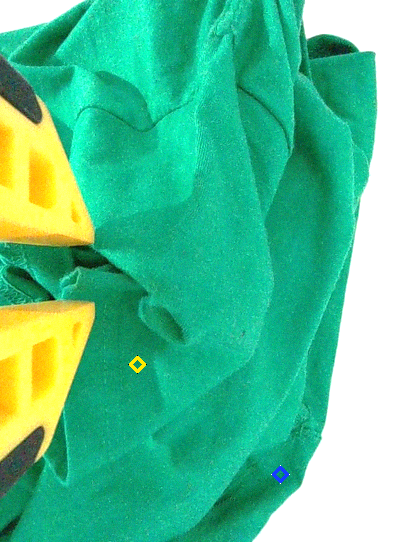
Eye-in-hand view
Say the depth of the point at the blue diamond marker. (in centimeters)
18 cm
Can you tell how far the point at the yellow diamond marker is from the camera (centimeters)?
12 cm
